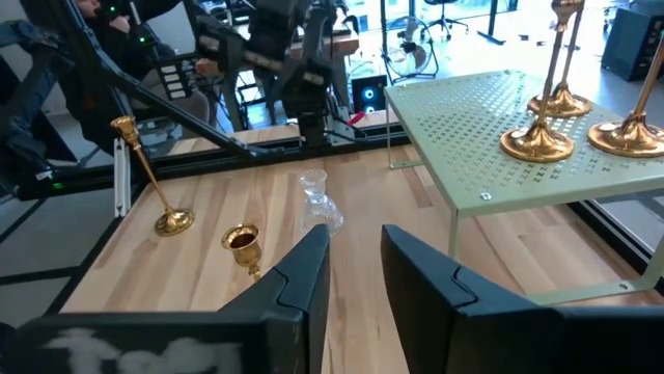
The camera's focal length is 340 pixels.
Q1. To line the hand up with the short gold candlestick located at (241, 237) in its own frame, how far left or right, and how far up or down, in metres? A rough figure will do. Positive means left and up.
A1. (0.09, -0.09)

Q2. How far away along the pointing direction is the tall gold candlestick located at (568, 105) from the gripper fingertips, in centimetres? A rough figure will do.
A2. 31

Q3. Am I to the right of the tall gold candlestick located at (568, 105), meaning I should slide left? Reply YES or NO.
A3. NO

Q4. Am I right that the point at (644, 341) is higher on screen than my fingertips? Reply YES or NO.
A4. NO

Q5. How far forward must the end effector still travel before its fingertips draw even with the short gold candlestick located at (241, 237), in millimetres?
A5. 165

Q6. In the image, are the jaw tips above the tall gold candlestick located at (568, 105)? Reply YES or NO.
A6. NO

